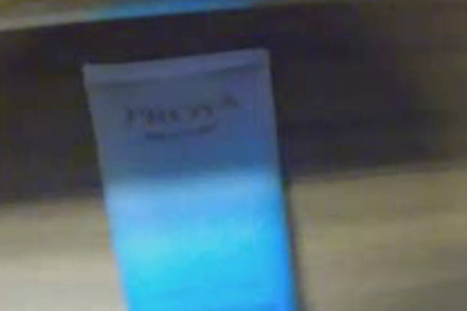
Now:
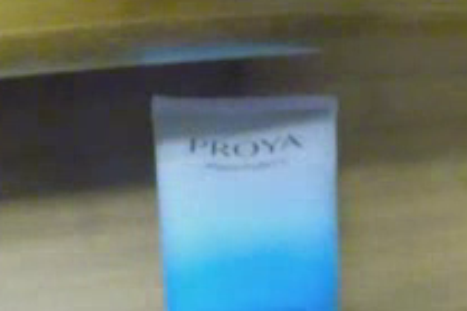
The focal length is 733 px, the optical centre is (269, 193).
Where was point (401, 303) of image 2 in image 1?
out of view
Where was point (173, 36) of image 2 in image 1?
out of view
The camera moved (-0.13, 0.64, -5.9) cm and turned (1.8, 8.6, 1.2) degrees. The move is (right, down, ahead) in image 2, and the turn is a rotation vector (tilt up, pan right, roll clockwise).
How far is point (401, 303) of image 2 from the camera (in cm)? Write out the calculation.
In image 1: out of view, so can't triangulate
Depth by eye ≈ 23.9 cm
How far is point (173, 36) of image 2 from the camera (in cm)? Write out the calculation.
In image 1: out of view, so can't triangulate
Depth by eye ≈ 12.8 cm
